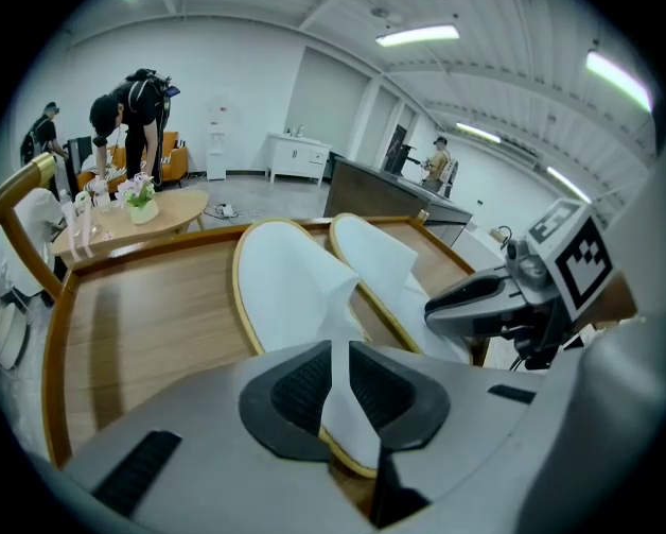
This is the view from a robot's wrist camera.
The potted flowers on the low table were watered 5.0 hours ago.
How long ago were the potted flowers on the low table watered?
5.0 hours ago

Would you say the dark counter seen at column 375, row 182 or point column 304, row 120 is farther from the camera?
Point column 304, row 120.

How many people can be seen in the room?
Three people

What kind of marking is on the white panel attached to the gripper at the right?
It has a black and white blocky square marker, like a fiducial code.

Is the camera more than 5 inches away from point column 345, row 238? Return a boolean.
True

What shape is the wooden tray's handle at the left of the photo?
It is a curved, arched bar.

